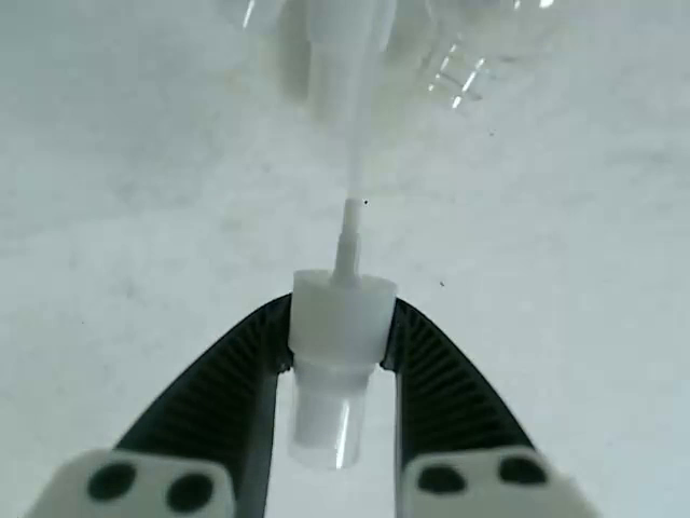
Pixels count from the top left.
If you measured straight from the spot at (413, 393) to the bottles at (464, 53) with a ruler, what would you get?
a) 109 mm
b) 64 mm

a

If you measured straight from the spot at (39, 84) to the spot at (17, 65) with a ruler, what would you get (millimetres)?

7 mm

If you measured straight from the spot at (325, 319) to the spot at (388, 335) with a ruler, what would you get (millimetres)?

18 mm

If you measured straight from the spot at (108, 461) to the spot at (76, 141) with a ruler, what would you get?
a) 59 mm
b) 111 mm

b

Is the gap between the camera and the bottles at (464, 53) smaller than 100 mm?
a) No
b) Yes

a

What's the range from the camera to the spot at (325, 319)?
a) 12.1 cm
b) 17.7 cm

a

